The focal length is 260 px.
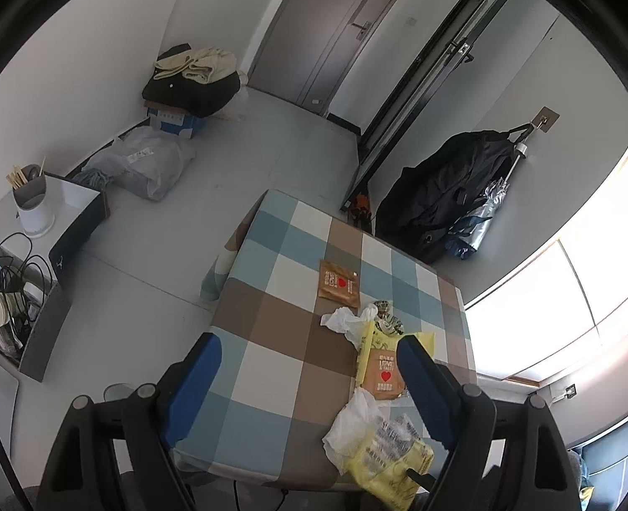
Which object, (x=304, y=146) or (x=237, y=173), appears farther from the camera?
(x=304, y=146)

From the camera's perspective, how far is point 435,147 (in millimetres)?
878

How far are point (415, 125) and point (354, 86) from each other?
1290 millimetres

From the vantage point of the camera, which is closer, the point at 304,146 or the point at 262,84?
the point at 304,146

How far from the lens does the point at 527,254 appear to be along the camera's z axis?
1.289 feet

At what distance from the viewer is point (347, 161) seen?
5.752 ft

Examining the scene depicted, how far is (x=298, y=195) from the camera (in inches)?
47.91

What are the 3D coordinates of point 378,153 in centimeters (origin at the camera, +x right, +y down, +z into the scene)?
(29.0, -46.0, 106.9)

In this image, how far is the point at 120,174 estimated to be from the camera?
67.9cm

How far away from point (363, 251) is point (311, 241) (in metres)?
0.096

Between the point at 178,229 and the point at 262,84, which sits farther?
the point at 262,84

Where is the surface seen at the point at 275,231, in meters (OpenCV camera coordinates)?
(-0.053, -0.034, 0.357)

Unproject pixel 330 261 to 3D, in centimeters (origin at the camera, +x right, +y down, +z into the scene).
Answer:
(2.4, 0.9, 36.9)

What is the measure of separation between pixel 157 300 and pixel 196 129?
987 millimetres

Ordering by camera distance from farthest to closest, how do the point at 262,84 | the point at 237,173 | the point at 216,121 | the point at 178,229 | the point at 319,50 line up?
the point at 262,84
the point at 319,50
the point at 216,121
the point at 237,173
the point at 178,229

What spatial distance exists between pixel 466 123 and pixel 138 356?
1.251m

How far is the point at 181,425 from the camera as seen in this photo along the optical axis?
60 mm

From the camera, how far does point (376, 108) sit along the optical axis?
7.008ft

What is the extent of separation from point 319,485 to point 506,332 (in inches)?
28.29

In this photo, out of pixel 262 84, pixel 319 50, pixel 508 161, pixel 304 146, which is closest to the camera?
pixel 508 161

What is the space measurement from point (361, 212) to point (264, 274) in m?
0.992

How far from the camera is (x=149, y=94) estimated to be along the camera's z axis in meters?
0.786

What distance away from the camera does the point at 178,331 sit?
1.956 ft
